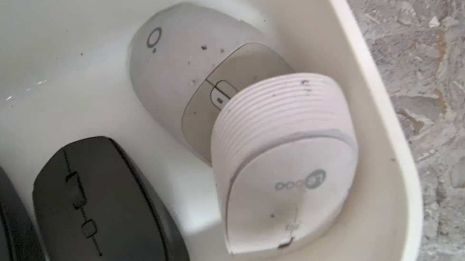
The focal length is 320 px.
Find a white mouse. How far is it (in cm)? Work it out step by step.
Position in the image: (201, 54)
Opposite edges: (154, 118), (241, 21)
Apparent size = √((241 - 154)² + (118 - 21)²) = 130 px
Real size ≈ 5.9 cm
Depth = focal length × real size / apparent size = 320 × 5.9 / 130 = 14.5 cm
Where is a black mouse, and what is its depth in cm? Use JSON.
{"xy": [116, 249], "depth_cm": 14.8}
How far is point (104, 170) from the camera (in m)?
0.157
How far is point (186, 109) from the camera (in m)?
0.142
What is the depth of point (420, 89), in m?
0.181
